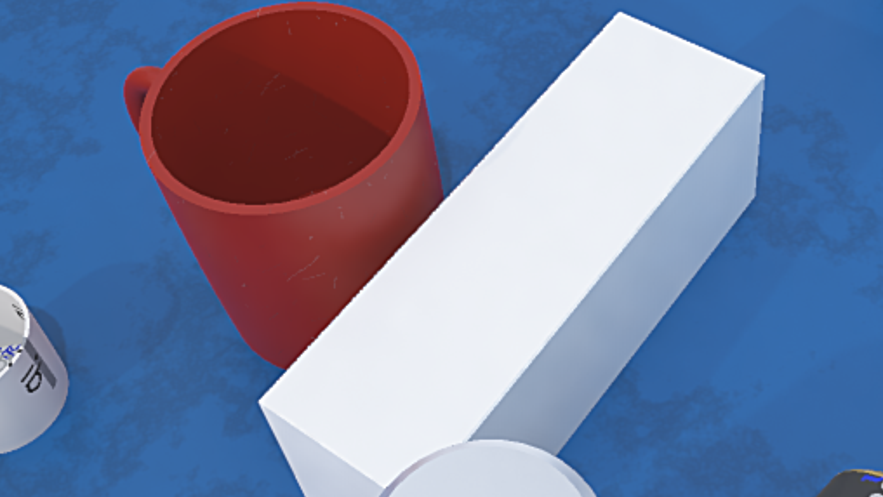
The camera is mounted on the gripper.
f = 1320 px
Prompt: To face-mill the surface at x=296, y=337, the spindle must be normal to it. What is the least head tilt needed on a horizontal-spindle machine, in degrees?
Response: Approximately 2°.

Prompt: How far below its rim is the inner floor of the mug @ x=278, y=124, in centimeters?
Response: Approximately 10.0 cm.

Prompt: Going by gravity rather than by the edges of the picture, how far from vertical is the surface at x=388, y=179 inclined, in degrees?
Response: Approximately 0°.

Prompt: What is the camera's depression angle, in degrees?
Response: Approximately 53°.

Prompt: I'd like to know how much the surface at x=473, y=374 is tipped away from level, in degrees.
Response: Approximately 0°.

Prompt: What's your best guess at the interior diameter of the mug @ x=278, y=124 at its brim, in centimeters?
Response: Approximately 9.0 cm.

